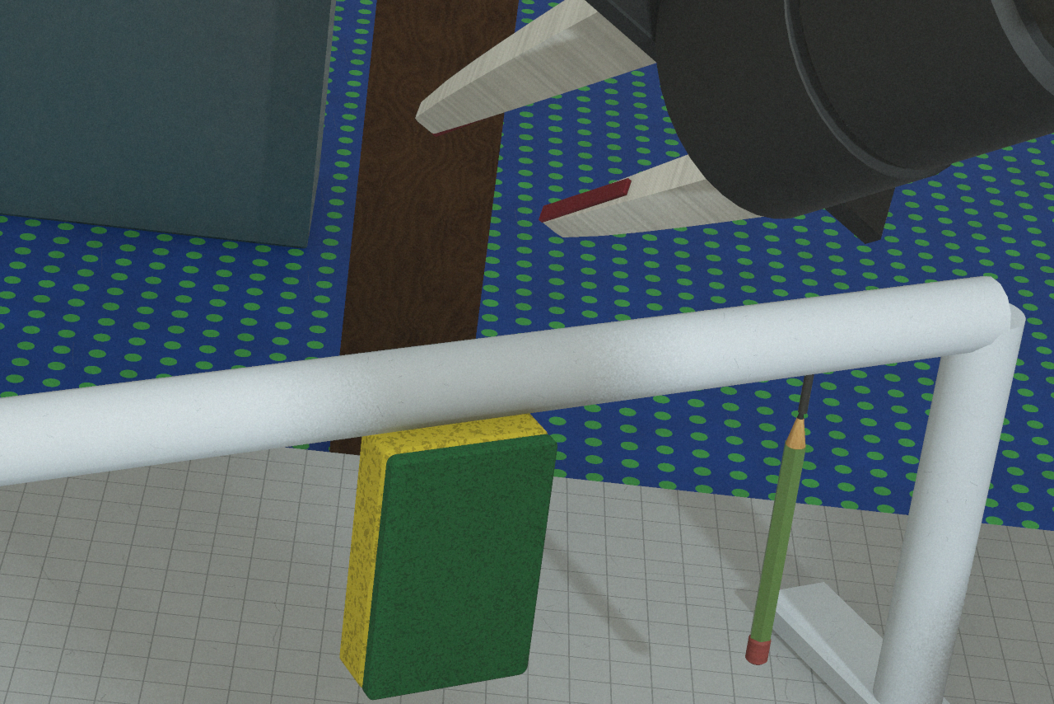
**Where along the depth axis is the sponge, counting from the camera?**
95.3 cm

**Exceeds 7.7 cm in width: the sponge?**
no

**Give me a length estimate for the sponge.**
8.9 cm

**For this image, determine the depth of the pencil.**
104.7 cm

